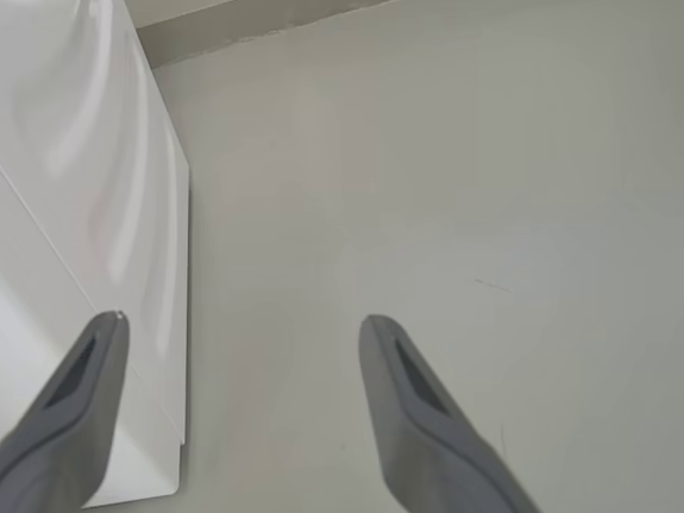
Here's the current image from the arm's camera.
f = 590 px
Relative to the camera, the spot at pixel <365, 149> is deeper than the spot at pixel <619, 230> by 5 in.
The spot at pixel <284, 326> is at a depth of 20 in.
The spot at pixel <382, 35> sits 33 in from the camera.
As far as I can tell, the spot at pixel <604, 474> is 15 in from the camera.
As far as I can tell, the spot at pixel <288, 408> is 18 in from the camera.
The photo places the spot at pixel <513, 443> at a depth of 16 in.
